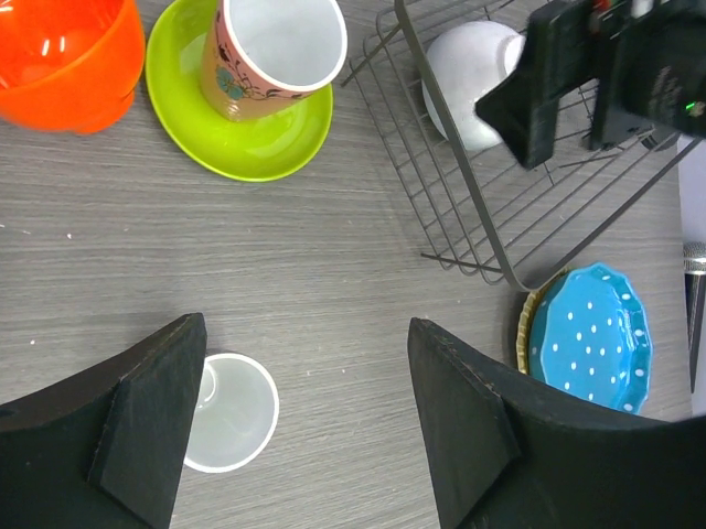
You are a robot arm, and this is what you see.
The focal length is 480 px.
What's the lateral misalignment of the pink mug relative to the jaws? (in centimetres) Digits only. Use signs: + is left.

+2.1

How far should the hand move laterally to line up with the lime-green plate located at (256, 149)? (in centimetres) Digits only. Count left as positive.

+4.1

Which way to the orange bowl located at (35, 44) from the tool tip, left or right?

left

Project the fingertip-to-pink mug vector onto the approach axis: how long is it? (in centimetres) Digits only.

24.7

